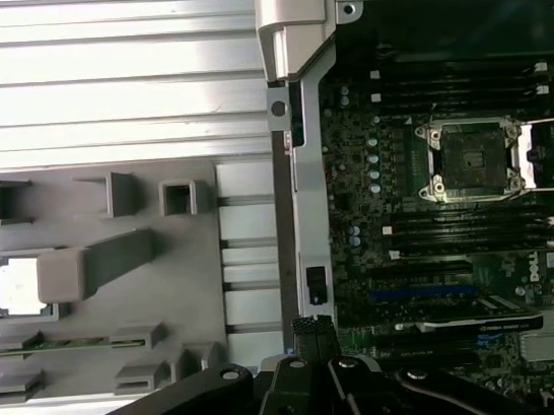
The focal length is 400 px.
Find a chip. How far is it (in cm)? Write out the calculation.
Pixel: (18, 288)
Edges: (19, 258), (23, 315)
Span in the image = sqrt((23 - 19)**2 + (315 - 258)**2) = 57 px
True span ~ 5.1 cm
Distance = focal length * true span / span in the image = 400 * 5.1 / 57 = 35.8 cm
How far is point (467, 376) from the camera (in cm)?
35.5
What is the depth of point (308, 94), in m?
0.23
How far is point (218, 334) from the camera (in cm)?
37.0
